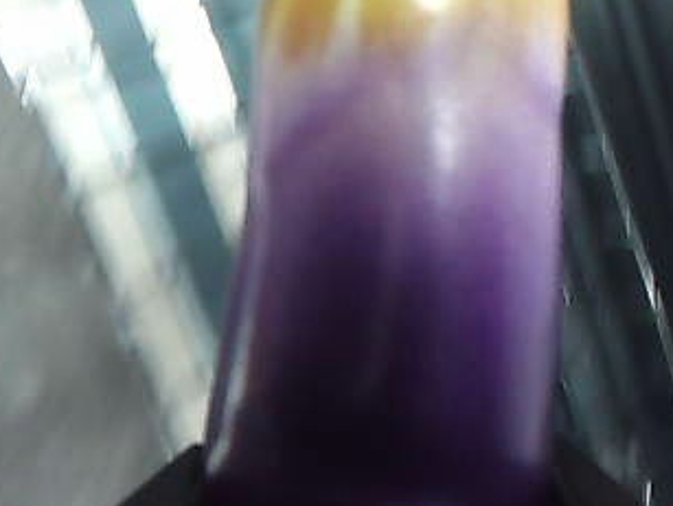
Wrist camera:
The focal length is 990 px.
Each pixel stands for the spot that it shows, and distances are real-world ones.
distance from the point at x=354, y=217 to the point at x=60, y=401? No need to be exact. Write numbers in words. -> eight inches
Checking: how far is the point at x=457, y=250 from my camera right now? No need to be exact. Write numbers in words. -> four inches
distance camera the point at x=314, y=489
No need to be exact. Write numbers in words. -> four inches
How far off is the point at x=275, y=213 from whoever took this picture? No need to be exact. Write numbers in words. -> four inches
Say whether the point at x=259, y=104 is located less than 1.7 inches from the camera that shot this. True or false? -> false
